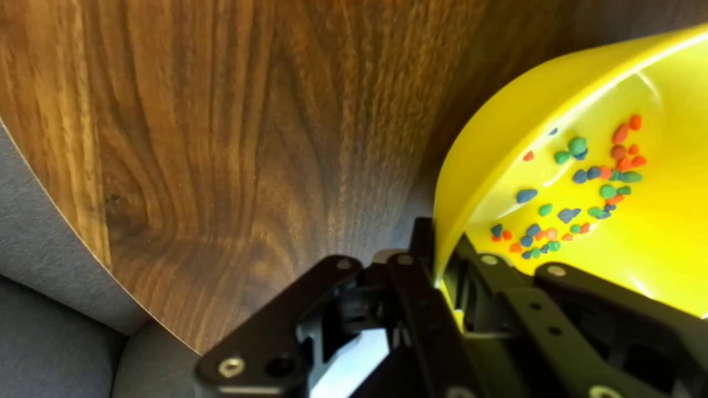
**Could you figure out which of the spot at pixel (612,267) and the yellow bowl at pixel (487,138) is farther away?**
The spot at pixel (612,267)

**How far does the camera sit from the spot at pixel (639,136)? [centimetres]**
19.7 cm

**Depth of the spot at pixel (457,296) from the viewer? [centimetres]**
14.0 cm

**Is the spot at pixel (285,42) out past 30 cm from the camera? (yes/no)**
No

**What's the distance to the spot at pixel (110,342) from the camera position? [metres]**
1.090 m

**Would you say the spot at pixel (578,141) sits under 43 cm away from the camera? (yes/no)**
Yes

